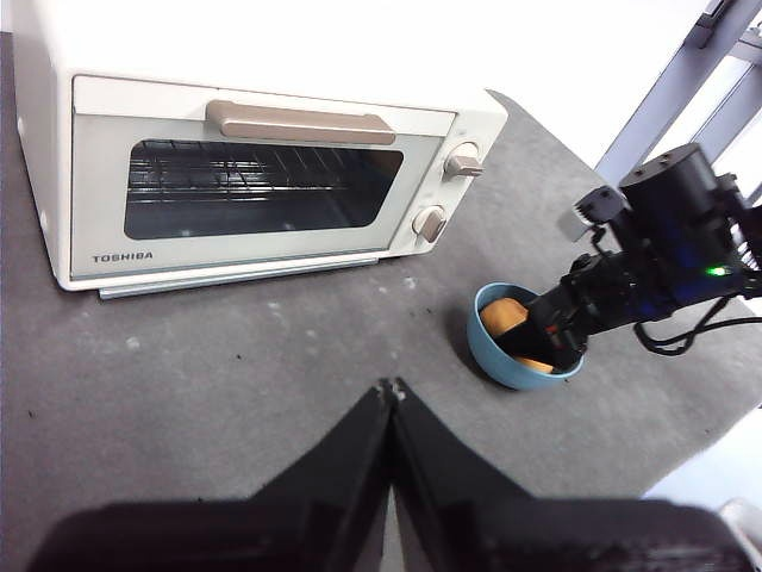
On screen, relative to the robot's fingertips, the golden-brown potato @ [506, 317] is higher.
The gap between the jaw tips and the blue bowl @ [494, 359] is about 39.8 centimetres.
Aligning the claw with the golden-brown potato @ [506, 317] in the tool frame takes 11.4 centimetres right and 14.4 centimetres down.
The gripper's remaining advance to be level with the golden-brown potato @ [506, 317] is 38.4 centimetres.
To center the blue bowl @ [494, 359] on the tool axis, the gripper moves 9.7 centimetres right and 17.0 centimetres down.
